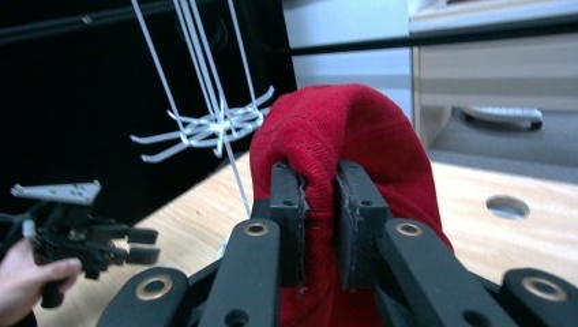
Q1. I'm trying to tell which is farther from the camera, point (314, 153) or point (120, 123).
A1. Point (120, 123).

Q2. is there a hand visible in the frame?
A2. Yes, a hand is holding a black device at the left edge.

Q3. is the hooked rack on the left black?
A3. No, the hooked rack is white.

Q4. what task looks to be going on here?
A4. handling a red fabric item, maybe to hang it up

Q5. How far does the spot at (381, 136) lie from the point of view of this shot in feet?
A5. 0.5 feet.

